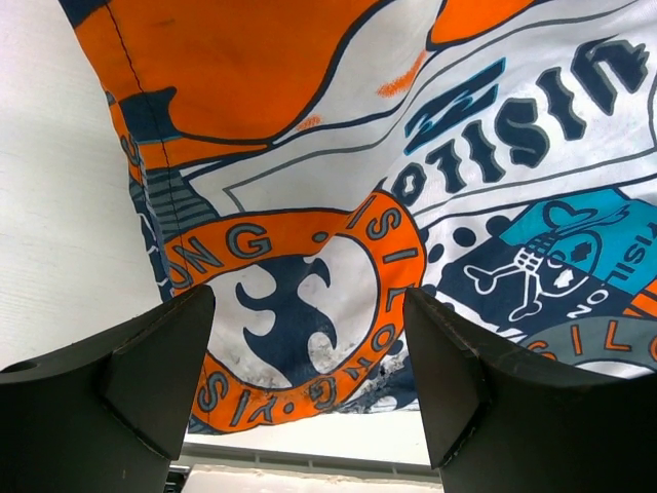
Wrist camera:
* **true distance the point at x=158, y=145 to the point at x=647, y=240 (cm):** 26
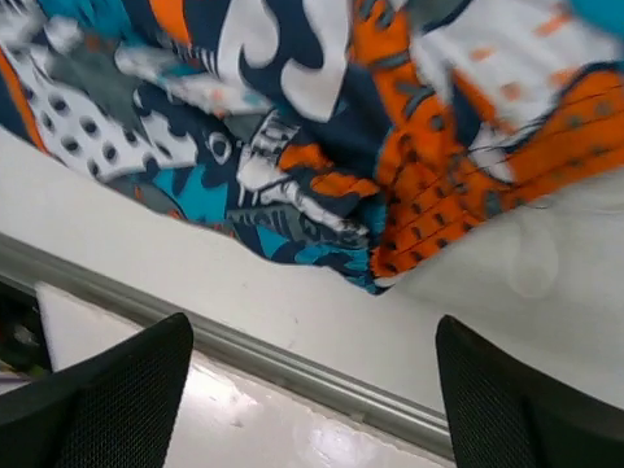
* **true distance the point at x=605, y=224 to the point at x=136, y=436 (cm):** 18
